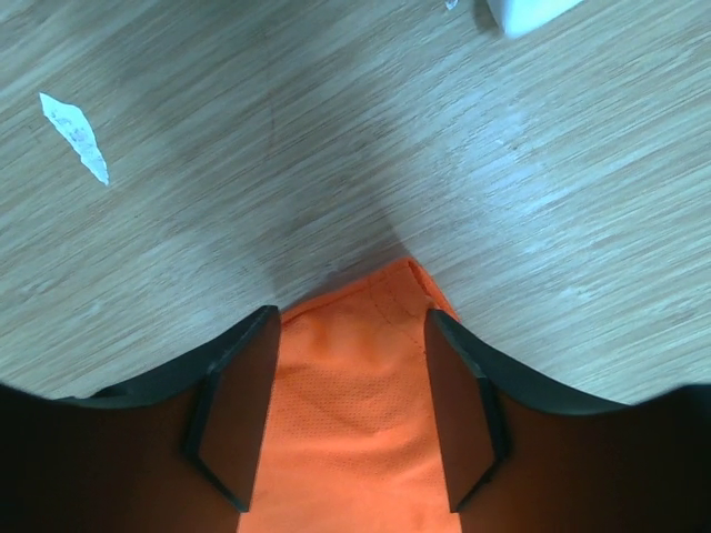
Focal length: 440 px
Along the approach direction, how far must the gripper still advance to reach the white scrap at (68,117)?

Still 3.6 cm.

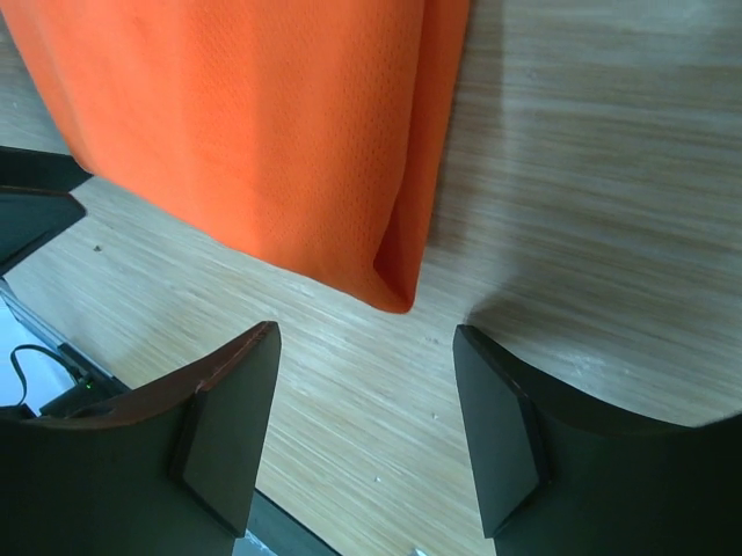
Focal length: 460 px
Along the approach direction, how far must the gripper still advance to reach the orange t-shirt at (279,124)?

Still 2.3 cm.

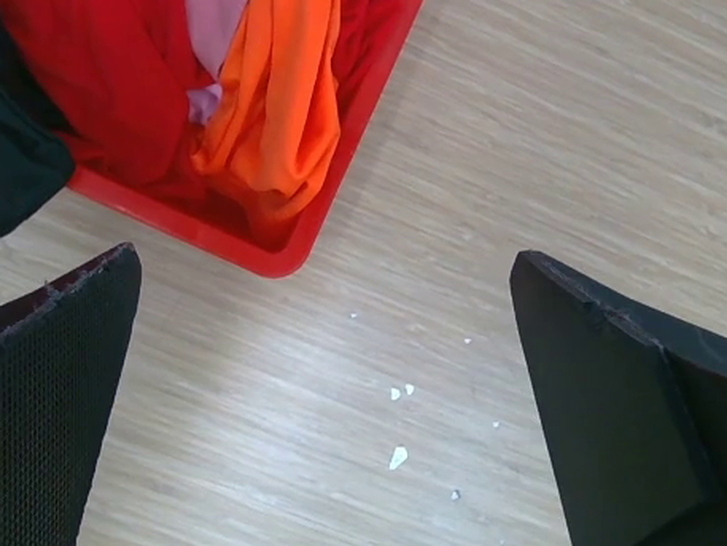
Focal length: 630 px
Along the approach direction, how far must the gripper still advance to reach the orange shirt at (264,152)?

Still 14.7 cm.

